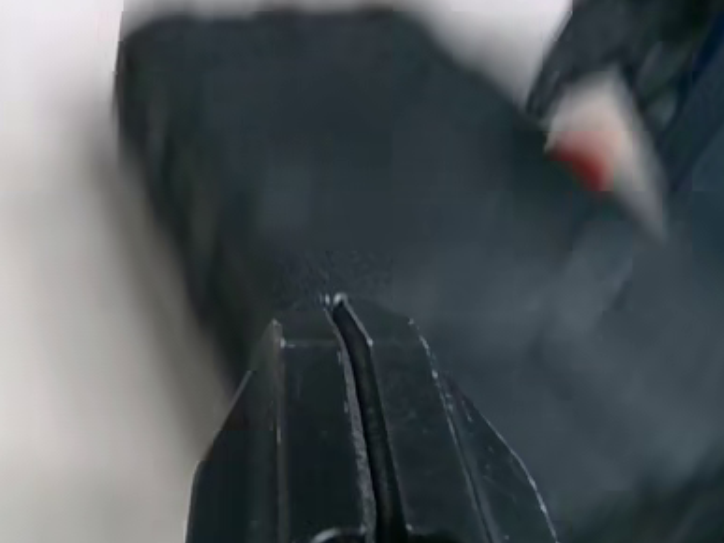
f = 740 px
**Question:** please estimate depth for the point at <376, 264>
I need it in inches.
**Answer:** roughly 7.3 in

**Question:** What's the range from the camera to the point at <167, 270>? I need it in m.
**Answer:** roughly 0.233 m

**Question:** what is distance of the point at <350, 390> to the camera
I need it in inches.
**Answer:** roughly 2.8 in

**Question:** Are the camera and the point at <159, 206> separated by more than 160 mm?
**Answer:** yes

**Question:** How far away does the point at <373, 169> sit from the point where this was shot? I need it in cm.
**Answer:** roughly 21.5 cm

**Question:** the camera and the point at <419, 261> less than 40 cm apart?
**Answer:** yes

